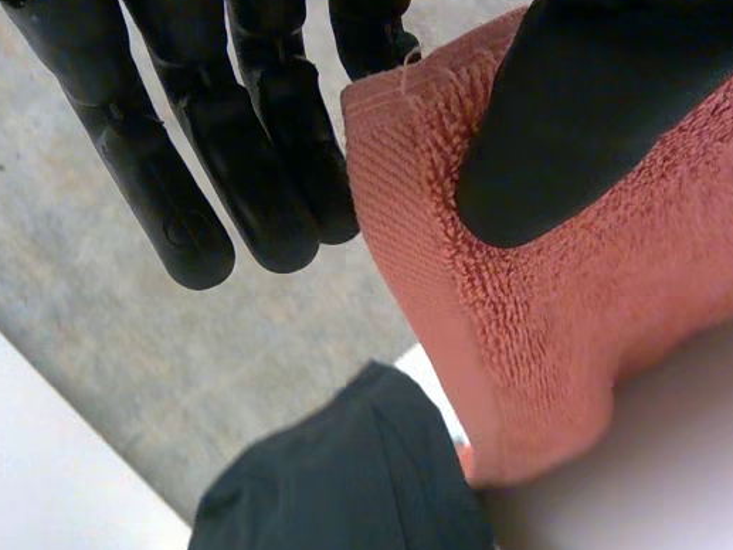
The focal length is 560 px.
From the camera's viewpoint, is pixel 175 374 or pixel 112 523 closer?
pixel 112 523

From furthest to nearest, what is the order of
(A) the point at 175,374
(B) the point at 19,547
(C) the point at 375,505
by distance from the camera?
1. (A) the point at 175,374
2. (B) the point at 19,547
3. (C) the point at 375,505

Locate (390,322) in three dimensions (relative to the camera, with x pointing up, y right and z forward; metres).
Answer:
(-0.060, 0.030, 0.705)

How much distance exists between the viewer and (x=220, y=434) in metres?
0.678

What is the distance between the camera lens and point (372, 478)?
1.057 feet

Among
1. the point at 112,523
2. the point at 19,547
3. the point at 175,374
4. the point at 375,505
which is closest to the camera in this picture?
the point at 375,505

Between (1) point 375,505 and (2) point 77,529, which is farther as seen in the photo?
(2) point 77,529

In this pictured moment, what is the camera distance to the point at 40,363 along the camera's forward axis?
2.061 ft

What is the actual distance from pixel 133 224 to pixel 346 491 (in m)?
0.447

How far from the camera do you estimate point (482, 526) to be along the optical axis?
29.9 centimetres

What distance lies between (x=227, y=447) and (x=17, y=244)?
0.340 metres

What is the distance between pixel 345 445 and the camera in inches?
13.64

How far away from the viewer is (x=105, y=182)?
2.045 ft

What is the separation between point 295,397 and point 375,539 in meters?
0.410

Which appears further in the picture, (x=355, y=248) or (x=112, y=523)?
(x=355, y=248)

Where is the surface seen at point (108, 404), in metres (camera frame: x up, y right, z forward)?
(-0.155, -0.307, 0.649)

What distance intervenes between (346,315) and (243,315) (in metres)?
0.127

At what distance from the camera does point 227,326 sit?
0.666 metres

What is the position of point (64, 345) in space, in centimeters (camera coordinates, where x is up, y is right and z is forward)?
(-8.2, -35.2, 63.2)

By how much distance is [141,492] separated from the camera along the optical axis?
0.629m

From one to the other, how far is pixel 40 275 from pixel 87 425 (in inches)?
7.12

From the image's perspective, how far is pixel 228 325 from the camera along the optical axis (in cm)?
66.7

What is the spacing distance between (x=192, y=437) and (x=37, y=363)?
19.8cm
